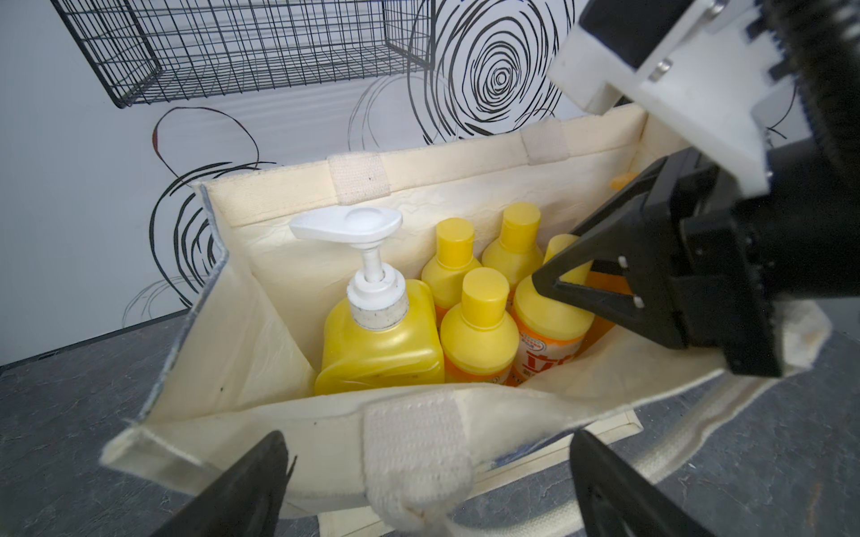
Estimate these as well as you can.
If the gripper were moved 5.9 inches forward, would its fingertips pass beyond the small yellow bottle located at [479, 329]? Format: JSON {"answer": true}
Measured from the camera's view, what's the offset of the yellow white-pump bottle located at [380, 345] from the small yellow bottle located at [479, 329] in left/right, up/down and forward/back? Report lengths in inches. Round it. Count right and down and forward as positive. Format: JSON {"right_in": -2, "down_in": 0, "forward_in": 0}
